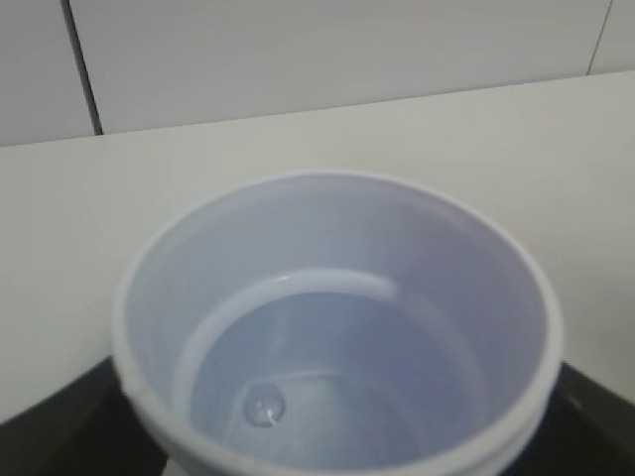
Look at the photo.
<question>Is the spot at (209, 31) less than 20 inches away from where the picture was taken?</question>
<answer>yes</answer>
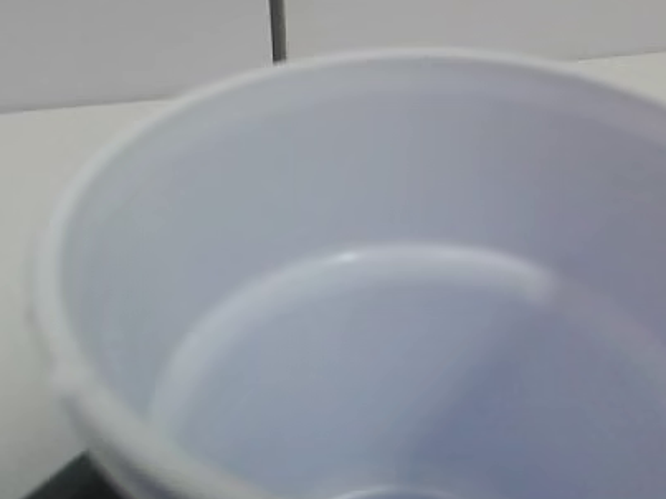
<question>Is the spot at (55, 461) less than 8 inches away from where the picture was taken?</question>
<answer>yes</answer>
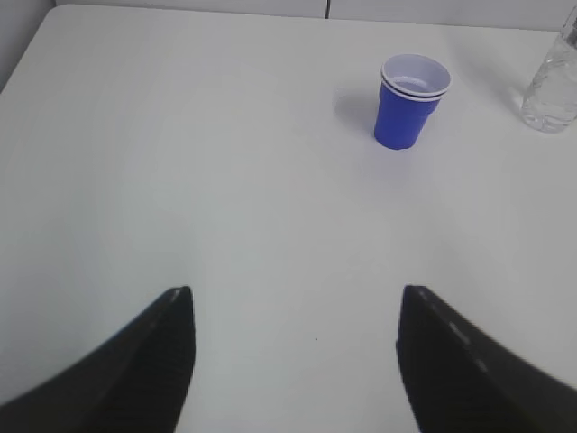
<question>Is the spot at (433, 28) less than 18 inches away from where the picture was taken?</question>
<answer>no</answer>
